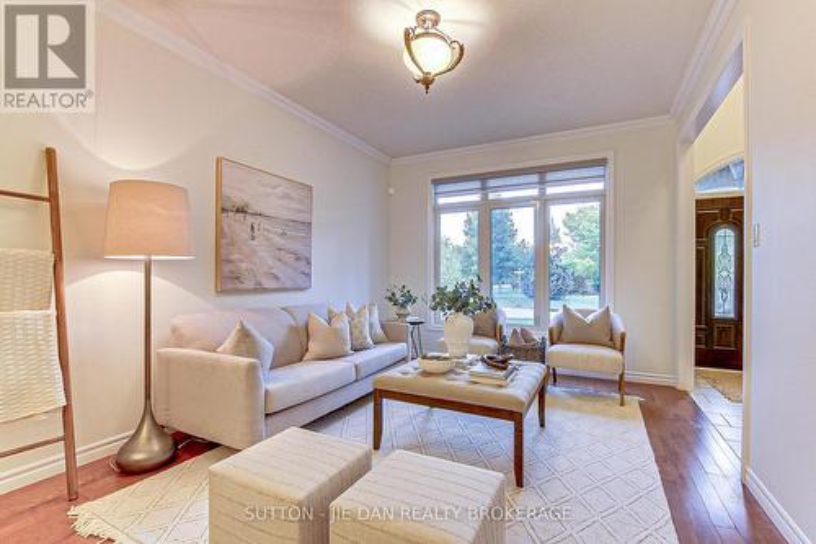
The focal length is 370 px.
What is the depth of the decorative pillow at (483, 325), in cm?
435.5
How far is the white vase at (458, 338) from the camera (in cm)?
284.2
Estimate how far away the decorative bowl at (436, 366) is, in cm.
255.9
